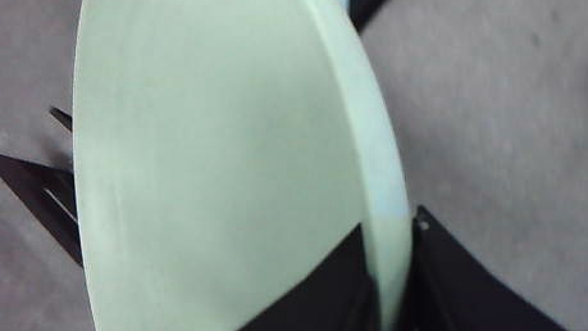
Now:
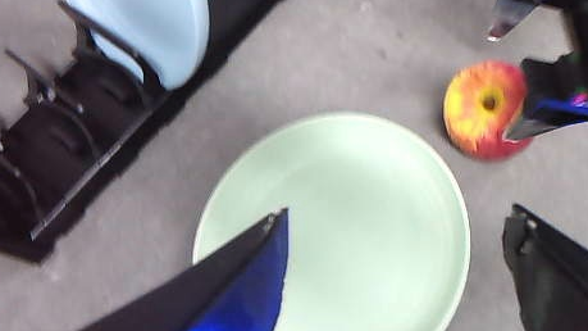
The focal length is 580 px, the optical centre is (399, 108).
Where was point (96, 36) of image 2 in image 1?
hidden
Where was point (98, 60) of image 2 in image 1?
hidden
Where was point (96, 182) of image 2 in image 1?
hidden
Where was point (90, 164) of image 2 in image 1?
hidden
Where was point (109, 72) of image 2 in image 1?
hidden
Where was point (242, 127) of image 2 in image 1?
hidden
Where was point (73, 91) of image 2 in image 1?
hidden
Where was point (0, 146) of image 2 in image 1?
hidden
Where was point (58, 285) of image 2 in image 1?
hidden
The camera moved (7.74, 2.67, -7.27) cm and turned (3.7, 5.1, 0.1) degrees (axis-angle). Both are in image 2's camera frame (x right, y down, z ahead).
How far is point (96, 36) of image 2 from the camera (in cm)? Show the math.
In image 1: hidden, so can't triangulate
Estimated depth: about 52.2 cm
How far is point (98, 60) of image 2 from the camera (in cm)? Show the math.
In image 1: hidden, so can't triangulate
Estimated depth: about 52.9 cm
